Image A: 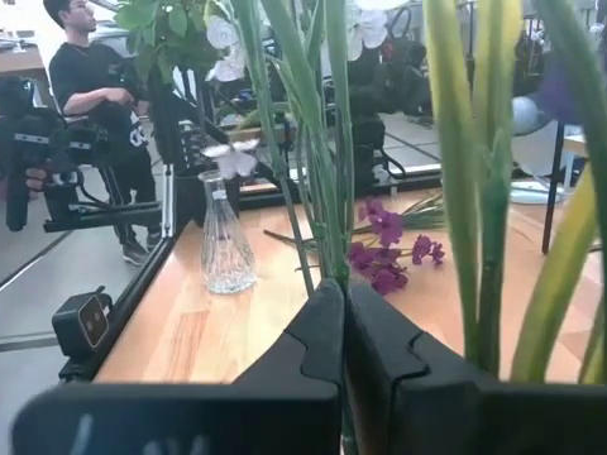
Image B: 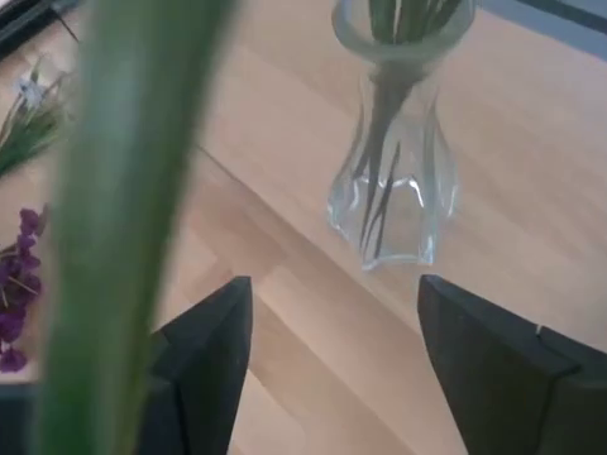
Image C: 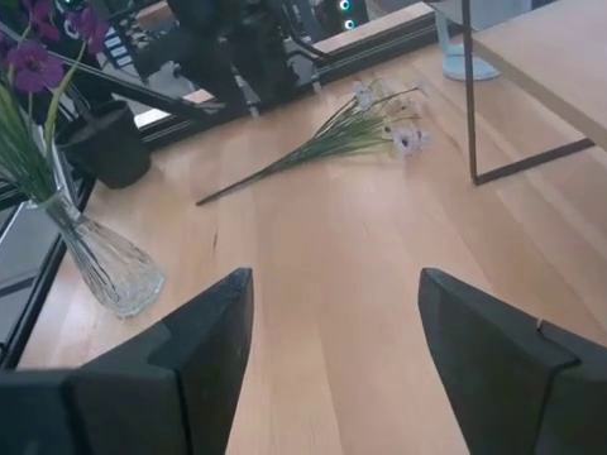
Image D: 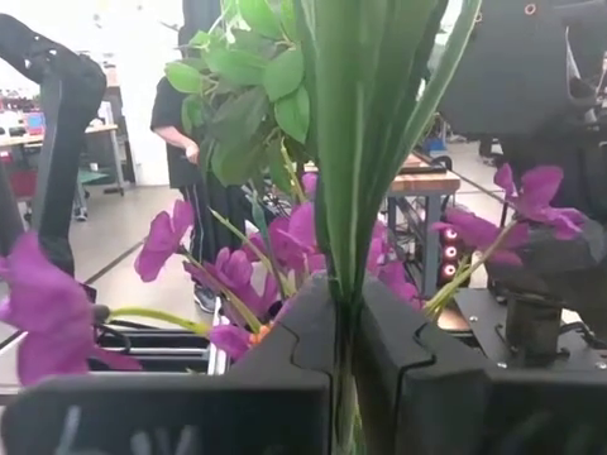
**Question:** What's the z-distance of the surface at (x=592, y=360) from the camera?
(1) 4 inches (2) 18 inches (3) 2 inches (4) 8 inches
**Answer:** 2

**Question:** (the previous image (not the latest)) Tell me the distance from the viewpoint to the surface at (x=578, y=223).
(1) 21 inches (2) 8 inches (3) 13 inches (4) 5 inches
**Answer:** 3

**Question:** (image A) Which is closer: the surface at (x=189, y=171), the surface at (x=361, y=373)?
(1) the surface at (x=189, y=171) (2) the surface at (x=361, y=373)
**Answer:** 2

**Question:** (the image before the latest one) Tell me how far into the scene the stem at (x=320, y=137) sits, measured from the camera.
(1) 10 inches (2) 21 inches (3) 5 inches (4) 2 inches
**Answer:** 2

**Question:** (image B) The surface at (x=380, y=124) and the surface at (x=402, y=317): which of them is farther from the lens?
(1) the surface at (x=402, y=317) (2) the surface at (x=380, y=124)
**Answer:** 2

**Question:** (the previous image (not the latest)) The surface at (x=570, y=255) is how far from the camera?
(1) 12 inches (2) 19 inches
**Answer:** 1

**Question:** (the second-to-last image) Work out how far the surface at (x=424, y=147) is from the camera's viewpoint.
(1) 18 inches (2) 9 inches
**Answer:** 1

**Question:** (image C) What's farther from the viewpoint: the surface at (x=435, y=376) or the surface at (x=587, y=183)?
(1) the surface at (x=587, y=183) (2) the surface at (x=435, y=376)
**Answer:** 1

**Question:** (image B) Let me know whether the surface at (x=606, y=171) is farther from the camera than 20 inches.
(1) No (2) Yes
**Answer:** 1

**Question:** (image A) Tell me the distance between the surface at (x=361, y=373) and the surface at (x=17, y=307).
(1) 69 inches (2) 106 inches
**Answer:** 2

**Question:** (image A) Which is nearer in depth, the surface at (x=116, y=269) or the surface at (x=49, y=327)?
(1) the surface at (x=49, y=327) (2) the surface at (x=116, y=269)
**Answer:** 1

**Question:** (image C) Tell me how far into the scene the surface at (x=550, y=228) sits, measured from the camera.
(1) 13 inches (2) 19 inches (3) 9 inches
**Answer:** 1

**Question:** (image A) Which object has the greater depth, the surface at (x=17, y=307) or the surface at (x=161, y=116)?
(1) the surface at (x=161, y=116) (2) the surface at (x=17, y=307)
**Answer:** 2

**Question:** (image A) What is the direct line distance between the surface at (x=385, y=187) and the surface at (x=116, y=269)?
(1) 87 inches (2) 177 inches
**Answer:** 1

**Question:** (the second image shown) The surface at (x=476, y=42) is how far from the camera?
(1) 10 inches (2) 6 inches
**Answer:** 1

